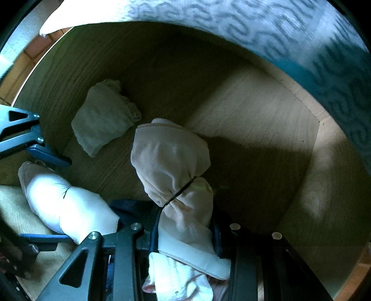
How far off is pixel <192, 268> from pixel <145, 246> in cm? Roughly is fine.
3
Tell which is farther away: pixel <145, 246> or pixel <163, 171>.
pixel <163, 171>
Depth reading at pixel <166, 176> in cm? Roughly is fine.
9
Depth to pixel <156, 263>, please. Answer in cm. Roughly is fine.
6
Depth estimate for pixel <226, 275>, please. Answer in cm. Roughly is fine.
6
